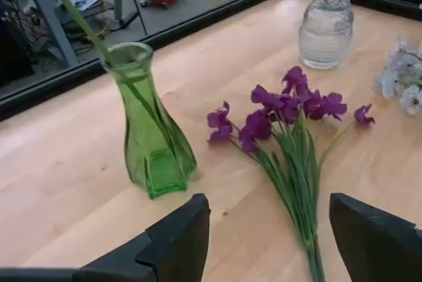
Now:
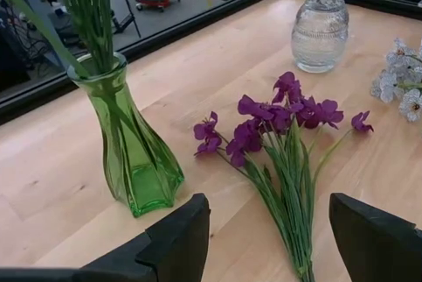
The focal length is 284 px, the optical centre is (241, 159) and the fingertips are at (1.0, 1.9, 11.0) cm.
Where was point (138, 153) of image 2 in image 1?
[157, 139]
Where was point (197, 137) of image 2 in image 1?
[210, 125]
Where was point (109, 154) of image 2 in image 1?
[130, 139]
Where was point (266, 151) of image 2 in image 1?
[275, 139]
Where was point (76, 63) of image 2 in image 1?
[106, 52]
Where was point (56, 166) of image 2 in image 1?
[77, 150]
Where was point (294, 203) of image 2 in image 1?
[301, 186]
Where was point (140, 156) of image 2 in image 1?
[159, 142]
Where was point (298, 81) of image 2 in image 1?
[305, 75]
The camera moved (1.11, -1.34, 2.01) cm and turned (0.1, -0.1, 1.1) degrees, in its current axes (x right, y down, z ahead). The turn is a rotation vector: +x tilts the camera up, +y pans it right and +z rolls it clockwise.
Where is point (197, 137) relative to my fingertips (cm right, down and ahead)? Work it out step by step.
In image 1: (210, 125)
Lens distortion: small
With the camera's turn undone = (210, 125) rotated by (-0.1, 0.1, -1.1) degrees = (210, 126)
Disparity in x = 210 − 197 = 13 px
Pixels from centre = 210 − 241 = -31 px
Depth = (focal length × move right − pixels from centre × move ahead) ÷ disparity = (284 × 1.11 − (-31) × 2.01) ÷ 13 = (315.24 − (-62.31)) ÷ 13 = 377.55 ÷ 13 = 29.0 cm
Right of the camera = (x − centre x) × depth ÷ focal length = (197 − 241) × 29.0 ÷ 284 = -4.5 cm
Down from the camera = (y − centre y) × depth ÷ focal length = (137 − 159) × 29.0 ÷ 284 = -2.2 cm
From the fingertips = (right, down, depth) − fingertips = (-4.5, -2.2, 29.0) − (1.0, 1.9, 11.0) = (-5.5, -4.1, 18.0) cm
Between the fingers? no
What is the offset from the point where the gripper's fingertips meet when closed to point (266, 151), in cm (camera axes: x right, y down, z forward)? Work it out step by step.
In image 1: (275, 139)
Lens distortion: small
With the camera's turn undone = (275, 139) rotated by (-0.1, 0.1, -1.1) degrees = (275, 139)
Disparity in y = 139 − 151 = -12 px
Pixels from centre = 139 − 159 = -20 px
Depth = (focal length × move down − pixels from centre × move ahead) ÷ disparity = (284 × (-1.34) − (-20) × 2.01) ÷ (-12) = (-380.56 − (-40.2)) ÷ (-12) = -340.36 ÷ (-12) = 28.4 cm
Right of the camera = (x − centre x) × depth ÷ focal length = (266 − 241) × 28.4 ÷ 284 = 2.5 cm
Down from the camera = (y − centre y) × depth ÷ focal length = (151 − 159) × 28.4 ÷ 284 = -0.8 cm
From the fingertips = (right, down, depth) − fingertips = (2.5, -0.8, 28.4) − (1.0, 1.9, 11.0) = (1.5, -2.7, 17.4) cm
Between the fingers? no
